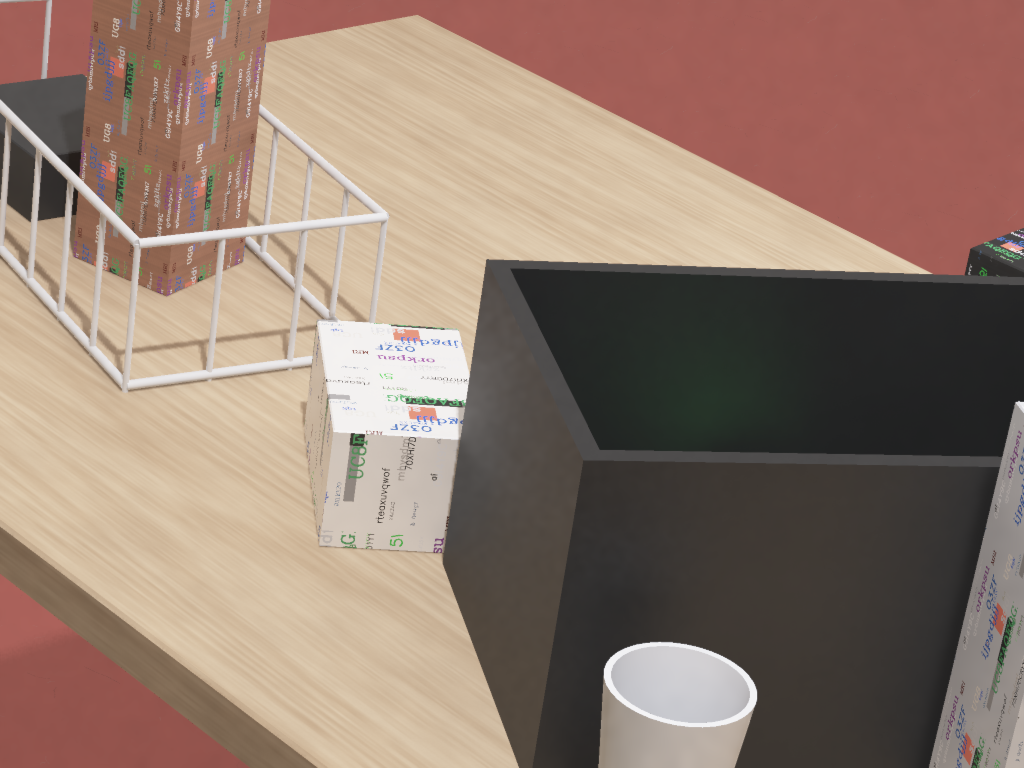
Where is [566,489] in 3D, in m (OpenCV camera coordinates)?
(0.023, 0.045, 1.286)

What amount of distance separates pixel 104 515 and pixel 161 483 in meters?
0.047

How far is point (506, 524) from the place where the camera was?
1.385 m

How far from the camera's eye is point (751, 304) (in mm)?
1466

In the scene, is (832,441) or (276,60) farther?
(276,60)

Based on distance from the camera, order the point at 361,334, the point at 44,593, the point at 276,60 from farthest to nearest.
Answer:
the point at 276,60 → the point at 361,334 → the point at 44,593

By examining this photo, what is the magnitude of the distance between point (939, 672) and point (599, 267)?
10.11 inches

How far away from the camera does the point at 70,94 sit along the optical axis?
74.29 inches

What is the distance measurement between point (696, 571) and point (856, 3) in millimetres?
4082

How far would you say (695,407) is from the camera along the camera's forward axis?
1487 millimetres

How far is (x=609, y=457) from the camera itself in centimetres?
126.7

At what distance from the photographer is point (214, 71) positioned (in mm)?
1702

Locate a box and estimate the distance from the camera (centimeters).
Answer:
(384, 433), 148.2 centimeters

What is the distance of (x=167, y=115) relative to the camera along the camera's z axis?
1698 mm

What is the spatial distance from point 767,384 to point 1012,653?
251 mm

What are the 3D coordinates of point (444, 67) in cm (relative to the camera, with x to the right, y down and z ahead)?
(-4.9, -22.7, 214.4)

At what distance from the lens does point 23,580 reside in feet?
4.860

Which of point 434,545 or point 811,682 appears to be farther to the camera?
point 434,545
